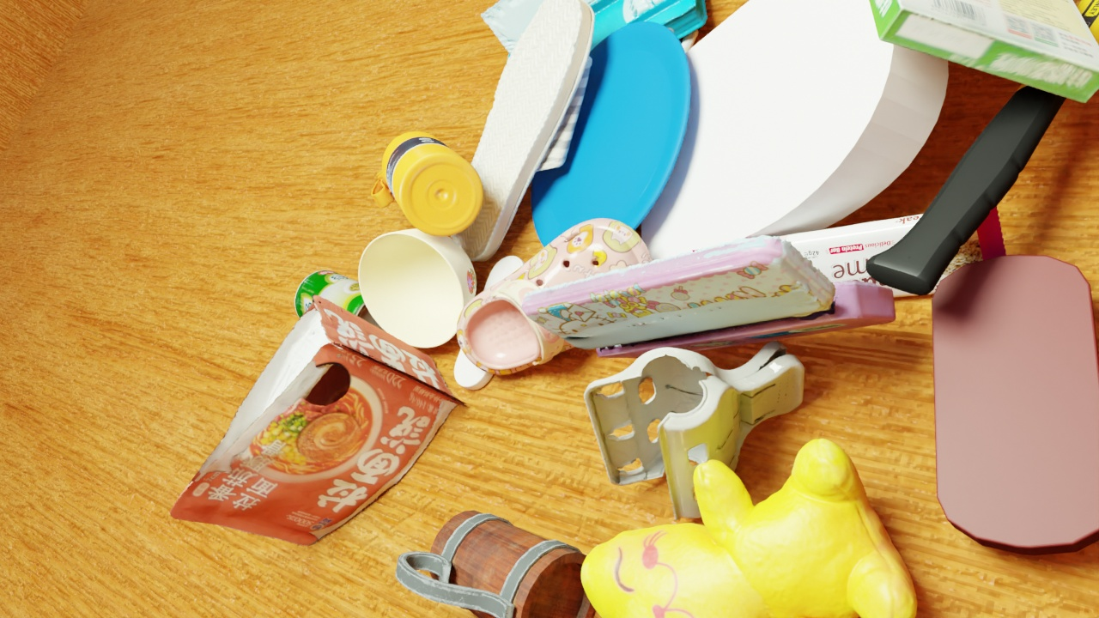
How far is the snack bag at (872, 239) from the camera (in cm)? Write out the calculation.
Opposite edges: (781, 237), (1000, 221)
Actual span across the line of sight ≈ 15.1 cm
Span in the image = sqrt((1000 - 781)^2 + (237 - 221)^2) = 220 px
Focal length ≈ 790 px
Distance = focal length * actual span / span in the image = 790 * 15.1 / 220 = 54.2 cm
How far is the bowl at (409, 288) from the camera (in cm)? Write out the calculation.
Opposite edges: (417, 229), (417, 348)
Actual span across the line of sight ≈ 11.7 cm
Span in the image = 348 - 229 = 119 px
Distance = focal length * actual span / span in the image = 790 * 11.7 / 119 = 77.7 cm
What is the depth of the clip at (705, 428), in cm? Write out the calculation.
Opposite edges: (583, 396), (802, 396)
Actual span across the line of sight ≈ 14.6 cm
Span in the image = 802 - 583 = 219 px
Distance = focal length * actual span / span in the image = 790 * 14.6 / 219 = 52.7 cm
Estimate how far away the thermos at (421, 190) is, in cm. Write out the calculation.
Opposite edges: (382, 155), (479, 213)
Actual span across the line of sight ≈ 11.4 cm
Span in the image = sqrt((479 - 382)^2 + (213 - 155)^2) = 113 px
Distance = focal length * actual span / span in the image = 790 * 11.4 / 113 = 79.7 cm
